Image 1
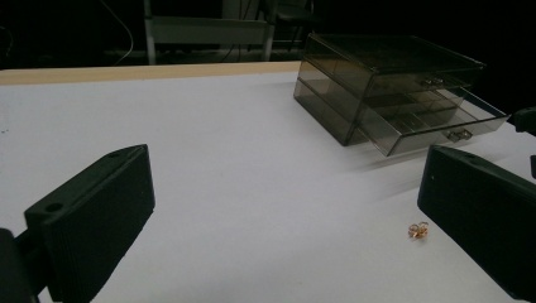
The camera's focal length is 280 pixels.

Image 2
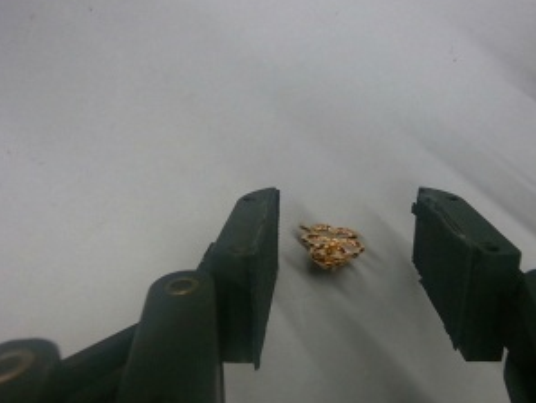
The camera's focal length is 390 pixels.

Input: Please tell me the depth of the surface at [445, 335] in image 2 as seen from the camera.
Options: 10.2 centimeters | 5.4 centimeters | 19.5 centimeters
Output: 10.2 centimeters
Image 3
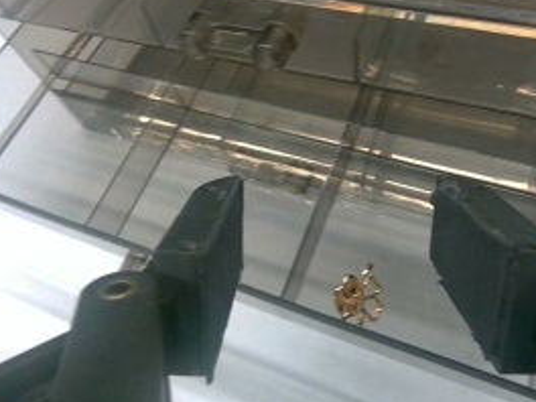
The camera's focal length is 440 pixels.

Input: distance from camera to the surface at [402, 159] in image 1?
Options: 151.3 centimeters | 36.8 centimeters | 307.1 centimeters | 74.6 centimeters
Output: 36.8 centimeters
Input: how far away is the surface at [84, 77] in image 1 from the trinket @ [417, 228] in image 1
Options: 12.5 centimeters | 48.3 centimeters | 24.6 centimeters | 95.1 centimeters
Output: 48.3 centimeters
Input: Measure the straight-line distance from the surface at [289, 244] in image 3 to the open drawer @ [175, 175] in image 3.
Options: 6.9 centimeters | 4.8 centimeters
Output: 6.9 centimeters
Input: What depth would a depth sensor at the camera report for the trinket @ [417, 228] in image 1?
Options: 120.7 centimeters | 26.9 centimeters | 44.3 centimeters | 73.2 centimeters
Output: 26.9 centimeters
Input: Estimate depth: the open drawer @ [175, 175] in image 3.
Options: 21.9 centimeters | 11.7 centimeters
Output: 21.9 centimeters
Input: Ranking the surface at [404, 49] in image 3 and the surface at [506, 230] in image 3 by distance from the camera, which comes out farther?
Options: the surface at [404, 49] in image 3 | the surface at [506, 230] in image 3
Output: the surface at [404, 49] in image 3
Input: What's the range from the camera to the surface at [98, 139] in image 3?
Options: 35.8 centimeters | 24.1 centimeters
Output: 24.1 centimeters
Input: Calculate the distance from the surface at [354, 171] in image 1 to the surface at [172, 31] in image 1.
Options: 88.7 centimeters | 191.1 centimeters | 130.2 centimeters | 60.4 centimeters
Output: 130.2 centimeters
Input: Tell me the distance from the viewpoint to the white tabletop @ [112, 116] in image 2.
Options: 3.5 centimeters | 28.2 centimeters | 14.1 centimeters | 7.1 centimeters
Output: 14.1 centimeters
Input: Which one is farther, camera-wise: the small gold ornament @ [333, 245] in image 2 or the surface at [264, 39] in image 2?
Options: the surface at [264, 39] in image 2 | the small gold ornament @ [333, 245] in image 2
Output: the surface at [264, 39] in image 2
